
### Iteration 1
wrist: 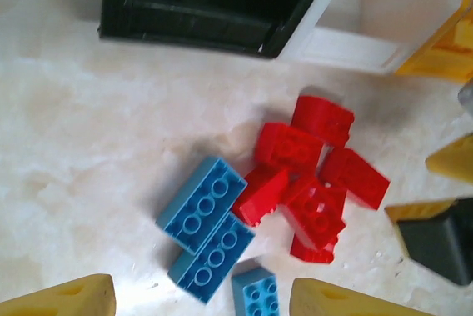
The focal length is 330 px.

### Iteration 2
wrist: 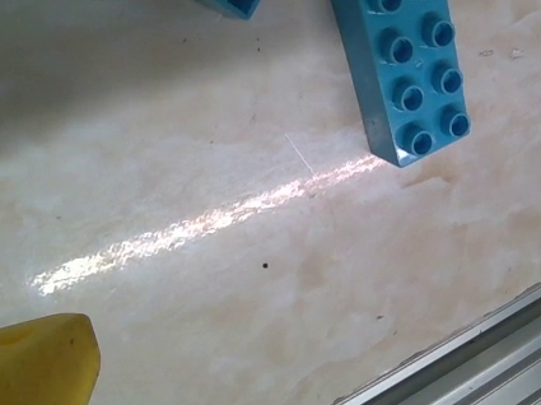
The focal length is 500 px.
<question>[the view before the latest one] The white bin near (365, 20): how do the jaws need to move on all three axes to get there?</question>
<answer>right by 14.4cm; up by 6.7cm; forward by 25.1cm</answer>
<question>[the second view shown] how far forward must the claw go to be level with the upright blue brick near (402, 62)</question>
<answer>roughly 8.4cm</answer>
